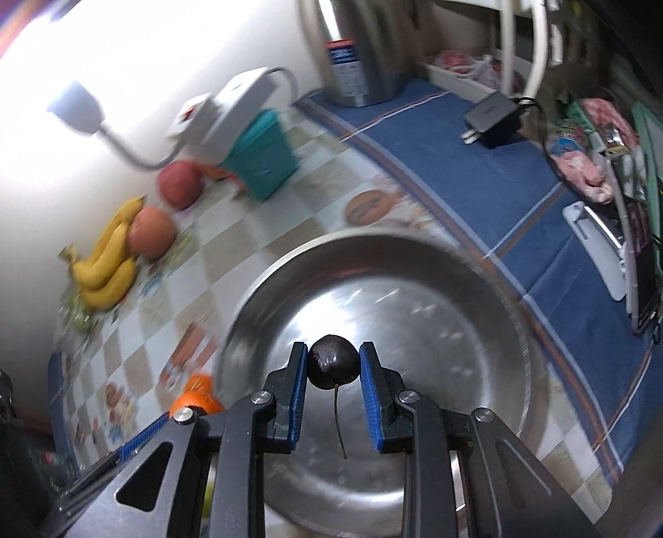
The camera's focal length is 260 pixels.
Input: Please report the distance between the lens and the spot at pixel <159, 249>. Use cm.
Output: Maybe 28.9 centimeters.
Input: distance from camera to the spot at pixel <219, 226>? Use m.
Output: 0.283 meters, roughly.
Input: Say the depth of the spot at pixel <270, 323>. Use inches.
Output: Its depth is about 8.1 inches.
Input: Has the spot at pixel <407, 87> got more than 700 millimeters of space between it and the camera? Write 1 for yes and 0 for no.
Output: 0
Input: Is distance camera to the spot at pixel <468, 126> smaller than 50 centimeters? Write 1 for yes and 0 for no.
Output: 1
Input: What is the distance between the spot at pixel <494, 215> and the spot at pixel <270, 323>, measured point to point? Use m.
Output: I get 0.224 meters.
